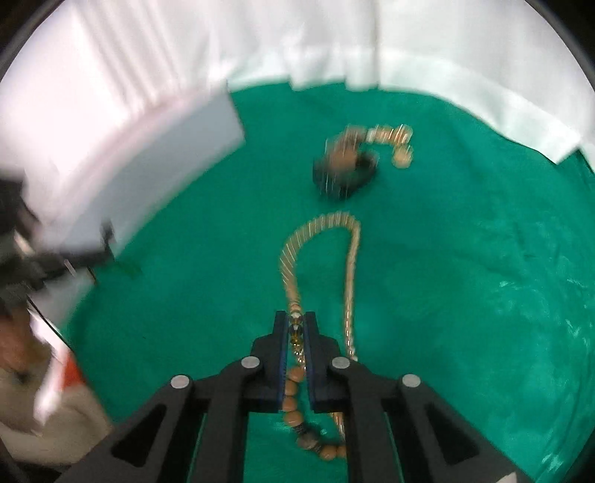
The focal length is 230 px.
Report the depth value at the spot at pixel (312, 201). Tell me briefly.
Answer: From where the picture was taken, the spot at pixel (312, 201) is about 0.233 metres away.
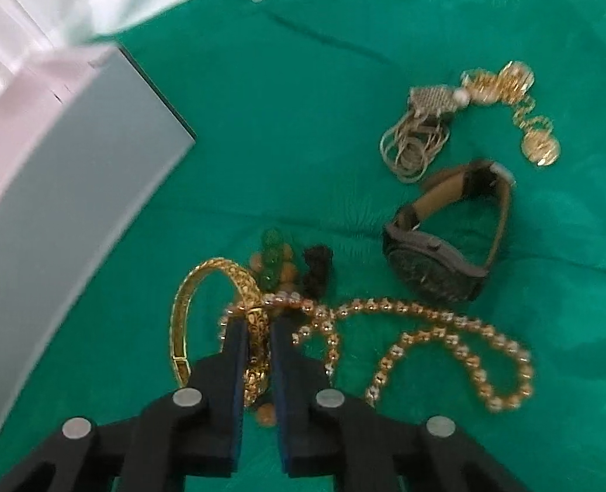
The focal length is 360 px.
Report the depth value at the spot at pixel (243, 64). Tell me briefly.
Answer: From where the picture was taken, the spot at pixel (243, 64) is about 0.290 metres away.
